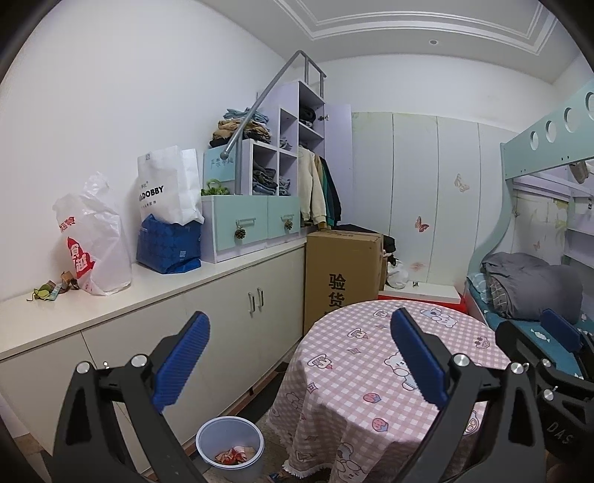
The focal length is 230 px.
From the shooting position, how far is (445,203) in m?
1.584

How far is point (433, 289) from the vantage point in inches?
63.10

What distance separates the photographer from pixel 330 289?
4.607 ft

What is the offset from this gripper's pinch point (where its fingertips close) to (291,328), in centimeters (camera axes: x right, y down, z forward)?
(-4.7, 48.6, 129.8)

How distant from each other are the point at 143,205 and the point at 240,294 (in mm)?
573

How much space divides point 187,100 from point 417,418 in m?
1.607

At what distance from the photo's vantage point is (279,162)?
144.4 cm

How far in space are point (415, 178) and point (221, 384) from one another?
196.6cm

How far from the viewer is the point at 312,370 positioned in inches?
16.63

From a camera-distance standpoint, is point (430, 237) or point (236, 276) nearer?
point (236, 276)

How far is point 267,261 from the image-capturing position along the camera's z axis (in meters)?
1.123

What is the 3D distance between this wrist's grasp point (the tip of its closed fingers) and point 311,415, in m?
0.361

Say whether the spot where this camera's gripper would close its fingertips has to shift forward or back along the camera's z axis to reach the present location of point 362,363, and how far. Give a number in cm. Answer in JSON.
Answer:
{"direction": "forward", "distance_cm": 30.5}

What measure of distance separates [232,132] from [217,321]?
38.27 inches

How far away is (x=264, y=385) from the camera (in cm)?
116.8

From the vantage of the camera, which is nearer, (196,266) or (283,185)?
(196,266)

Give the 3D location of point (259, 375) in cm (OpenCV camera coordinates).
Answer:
(-22.2, 71.6, 114.1)

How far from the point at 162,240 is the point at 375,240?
107.1cm

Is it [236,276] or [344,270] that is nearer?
[236,276]

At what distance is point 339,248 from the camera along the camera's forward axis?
4.385 ft

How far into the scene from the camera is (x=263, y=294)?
1115 mm

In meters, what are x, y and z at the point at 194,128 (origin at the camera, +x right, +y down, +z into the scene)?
(-0.610, -0.701, 1.107)

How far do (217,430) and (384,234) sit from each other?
5.983 feet

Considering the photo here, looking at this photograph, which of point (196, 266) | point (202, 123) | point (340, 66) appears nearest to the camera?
point (196, 266)

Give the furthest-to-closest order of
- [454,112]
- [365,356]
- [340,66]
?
[340,66] → [454,112] → [365,356]

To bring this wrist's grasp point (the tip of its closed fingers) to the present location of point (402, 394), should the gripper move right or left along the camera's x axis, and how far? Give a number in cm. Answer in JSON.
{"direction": "right", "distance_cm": 19.4}

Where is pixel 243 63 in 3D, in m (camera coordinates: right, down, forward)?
(-0.430, -1.430, 1.303)
